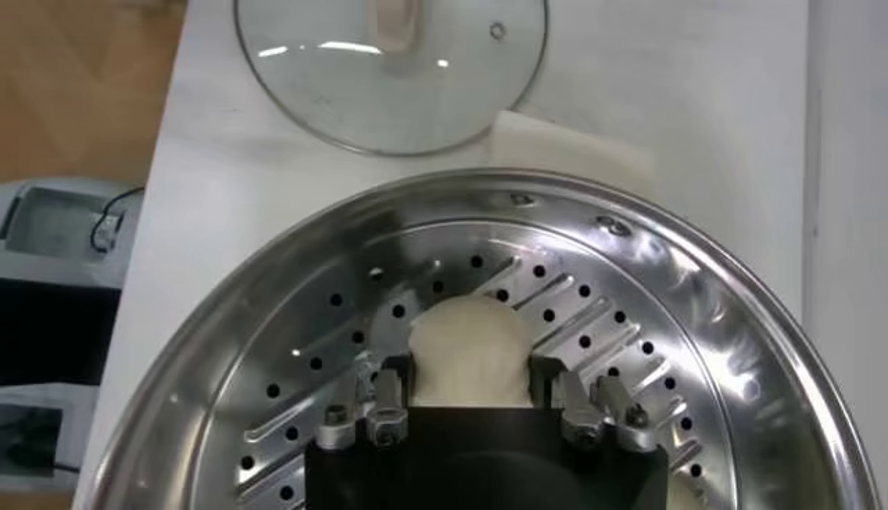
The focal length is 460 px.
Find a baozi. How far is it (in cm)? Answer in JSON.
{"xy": [469, 358], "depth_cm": 22.6}
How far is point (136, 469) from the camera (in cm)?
16.4
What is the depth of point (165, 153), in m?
0.387
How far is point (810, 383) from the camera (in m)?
0.177
